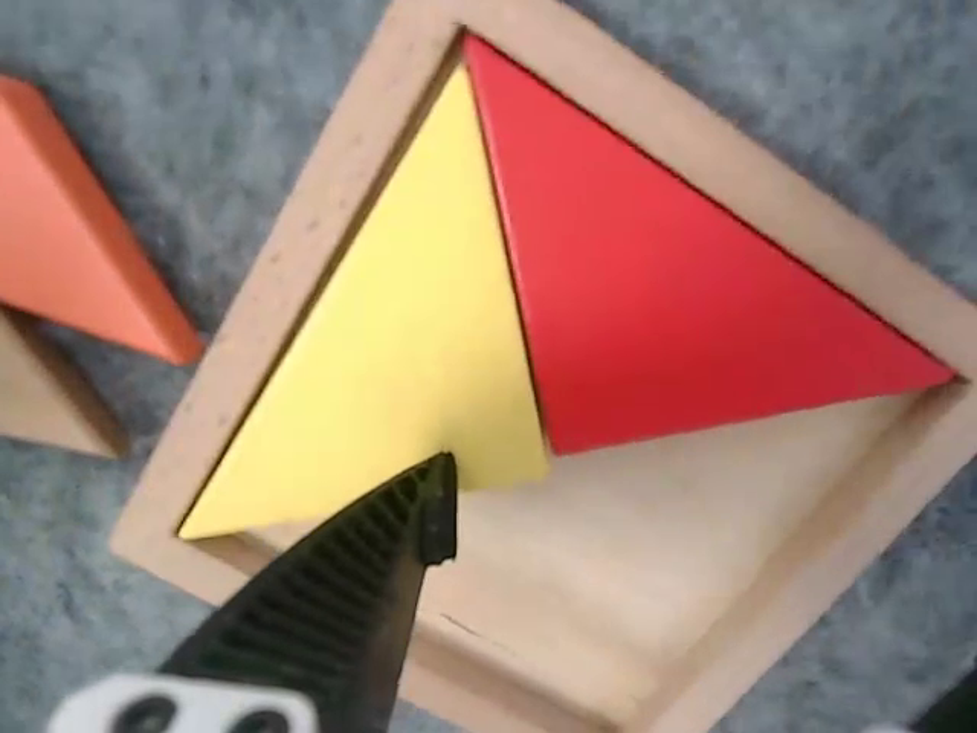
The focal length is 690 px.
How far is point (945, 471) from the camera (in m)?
0.129
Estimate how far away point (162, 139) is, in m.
0.139
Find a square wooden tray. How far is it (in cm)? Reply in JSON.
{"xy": [622, 594], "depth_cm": 14.9}
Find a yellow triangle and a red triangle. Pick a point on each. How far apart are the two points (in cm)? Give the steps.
Yellow triangle: at (405, 367), depth ≈ 13.2 cm
Red triangle: at (673, 321), depth ≈ 12.3 cm
Gap in the image plane ≈ 4.9 cm
Depth gap = 13.2 - 12.3 = 0.9 cm
Straight-line distance = √(gap in the image plane² + depth gap²) = √(4.9² + 0.9²) = 5.0 cm
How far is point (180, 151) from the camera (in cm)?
14.0
